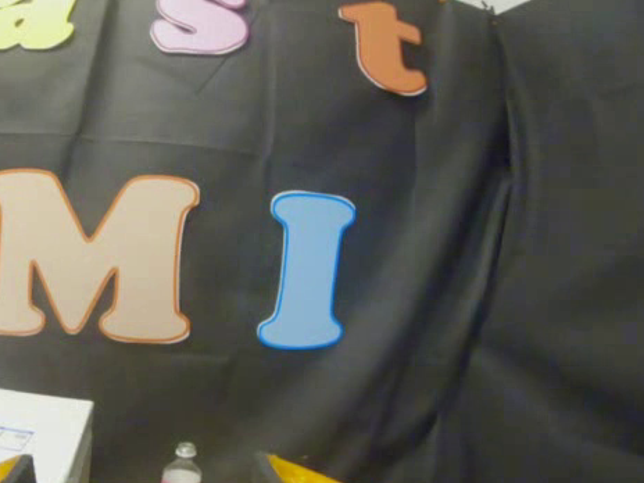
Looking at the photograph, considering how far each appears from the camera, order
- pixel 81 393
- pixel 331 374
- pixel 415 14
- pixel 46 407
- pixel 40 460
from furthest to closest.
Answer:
pixel 415 14, pixel 331 374, pixel 81 393, pixel 46 407, pixel 40 460

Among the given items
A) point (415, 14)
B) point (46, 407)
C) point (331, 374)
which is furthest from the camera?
point (415, 14)

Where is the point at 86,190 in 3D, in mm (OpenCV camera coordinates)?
(-372, -100, 639)

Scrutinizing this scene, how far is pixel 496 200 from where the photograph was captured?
897 mm

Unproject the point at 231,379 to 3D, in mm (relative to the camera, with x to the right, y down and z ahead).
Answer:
(-142, 261, 696)

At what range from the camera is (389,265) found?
820 mm

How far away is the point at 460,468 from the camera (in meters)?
0.790

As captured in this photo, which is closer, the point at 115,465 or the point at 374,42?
the point at 115,465

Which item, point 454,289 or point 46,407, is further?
point 454,289

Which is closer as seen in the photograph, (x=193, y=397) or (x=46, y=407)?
(x=46, y=407)

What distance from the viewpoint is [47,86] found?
2.067ft

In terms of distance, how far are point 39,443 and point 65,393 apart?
0.889 feet

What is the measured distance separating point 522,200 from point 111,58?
0.844m

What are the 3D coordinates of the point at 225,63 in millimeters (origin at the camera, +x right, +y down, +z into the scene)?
(-149, -373, 745)

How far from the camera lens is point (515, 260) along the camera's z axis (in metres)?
0.835

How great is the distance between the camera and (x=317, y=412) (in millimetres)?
747

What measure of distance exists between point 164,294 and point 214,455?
342 millimetres

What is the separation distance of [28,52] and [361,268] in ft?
2.509

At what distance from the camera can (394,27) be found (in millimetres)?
886

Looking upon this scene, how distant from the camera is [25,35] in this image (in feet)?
2.048

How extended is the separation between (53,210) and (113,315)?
220mm

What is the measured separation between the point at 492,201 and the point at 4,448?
955mm

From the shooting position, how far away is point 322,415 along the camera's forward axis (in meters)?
0.749
